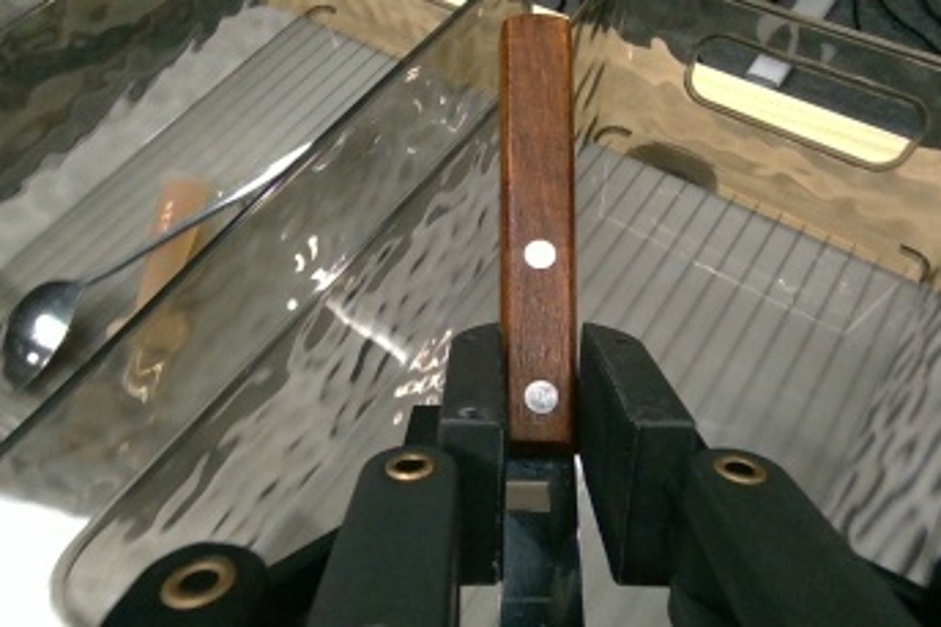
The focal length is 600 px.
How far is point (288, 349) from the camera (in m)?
0.161
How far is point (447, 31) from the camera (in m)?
0.207
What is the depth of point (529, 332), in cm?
9.4
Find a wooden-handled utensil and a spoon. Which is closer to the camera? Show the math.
Wooden-handled utensil: at (537, 217), depth ~ 9.8 cm
Spoon: at (36, 329), depth ~ 23.8 cm
Compare the depths: 9.8 < 23.8
Closer: wooden-handled utensil
